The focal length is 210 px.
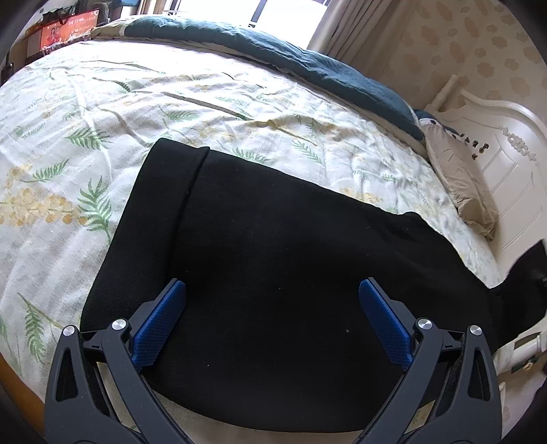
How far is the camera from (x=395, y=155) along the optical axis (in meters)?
0.489

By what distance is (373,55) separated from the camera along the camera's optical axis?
102.4 cm

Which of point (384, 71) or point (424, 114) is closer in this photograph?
point (424, 114)

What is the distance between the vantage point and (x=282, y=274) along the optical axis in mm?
113

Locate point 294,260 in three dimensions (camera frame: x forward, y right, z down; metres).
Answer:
(0.118, 0.012, 0.022)

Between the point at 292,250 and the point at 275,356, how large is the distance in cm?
6.0

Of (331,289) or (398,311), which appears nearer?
(398,311)

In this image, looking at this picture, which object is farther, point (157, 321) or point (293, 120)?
point (293, 120)

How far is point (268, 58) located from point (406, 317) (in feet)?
2.441

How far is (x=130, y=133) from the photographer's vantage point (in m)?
0.165

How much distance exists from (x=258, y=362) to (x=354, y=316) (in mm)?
63

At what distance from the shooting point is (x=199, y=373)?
7.8 cm

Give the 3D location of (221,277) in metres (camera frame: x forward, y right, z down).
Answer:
(0.107, -0.027, 0.030)

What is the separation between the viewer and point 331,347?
0.101m

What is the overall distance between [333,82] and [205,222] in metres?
0.687

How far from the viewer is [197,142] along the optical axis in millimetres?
188

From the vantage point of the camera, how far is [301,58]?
55.7cm
